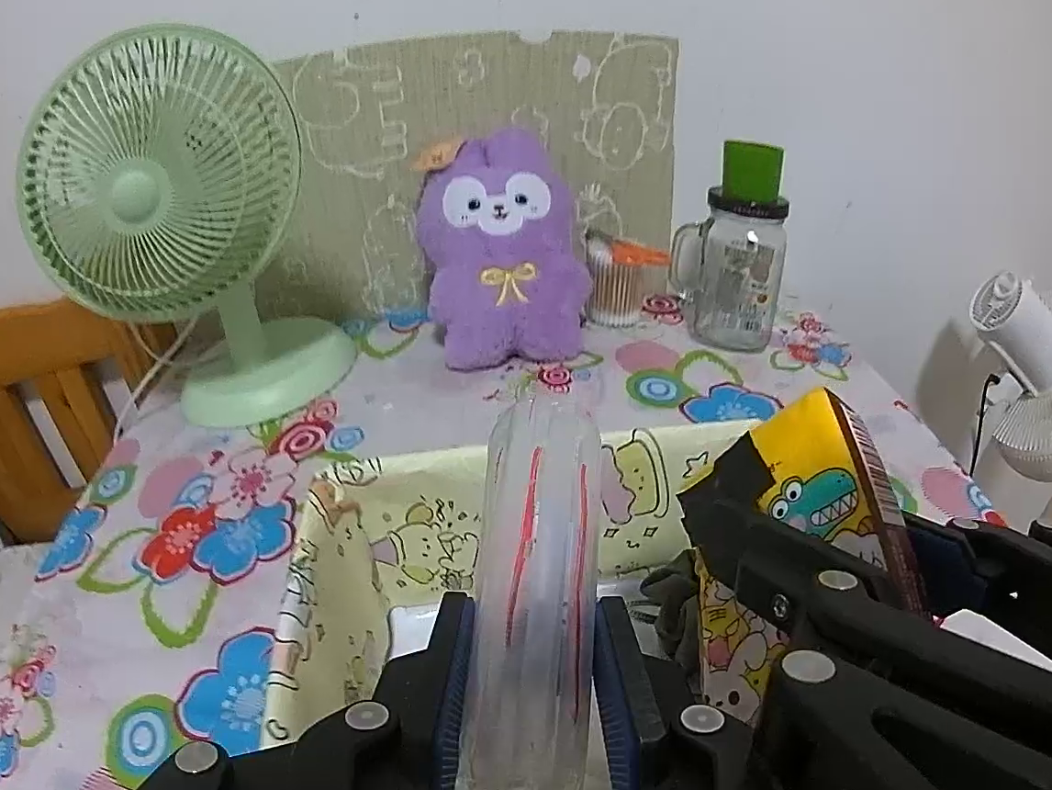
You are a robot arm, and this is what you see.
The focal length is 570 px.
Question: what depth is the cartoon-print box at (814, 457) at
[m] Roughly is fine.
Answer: 0.11 m

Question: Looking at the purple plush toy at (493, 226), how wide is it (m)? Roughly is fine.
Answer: 0.12 m

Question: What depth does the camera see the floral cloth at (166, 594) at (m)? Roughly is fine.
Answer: 0.29 m

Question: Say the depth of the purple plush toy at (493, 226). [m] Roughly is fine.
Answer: 0.43 m

